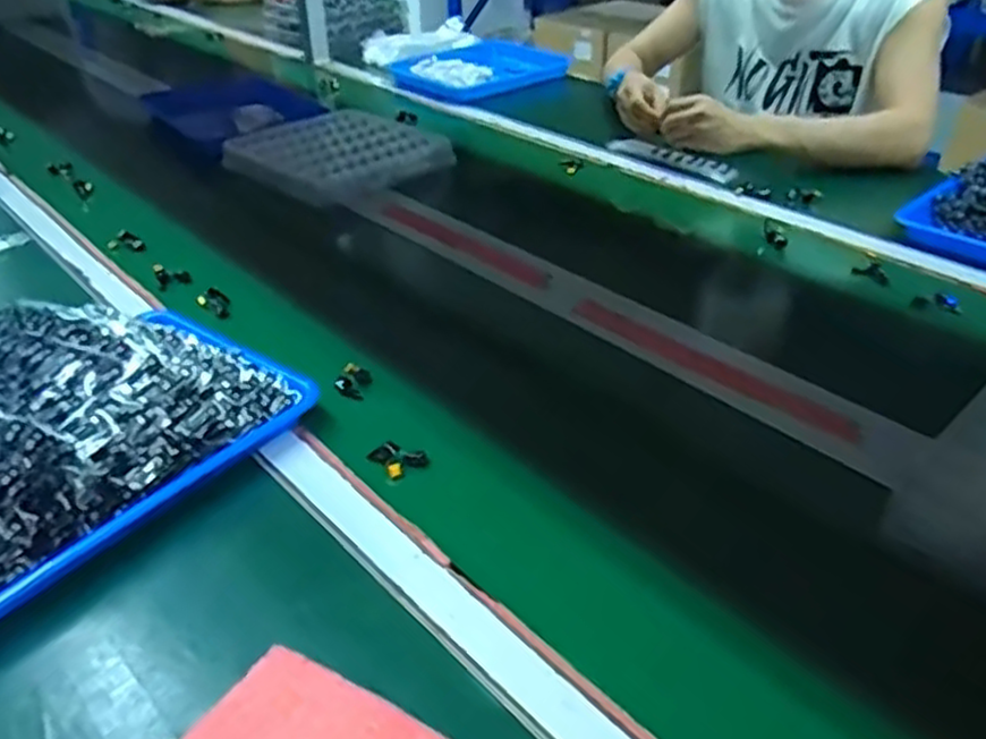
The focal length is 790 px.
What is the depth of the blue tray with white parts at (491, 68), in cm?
162.7
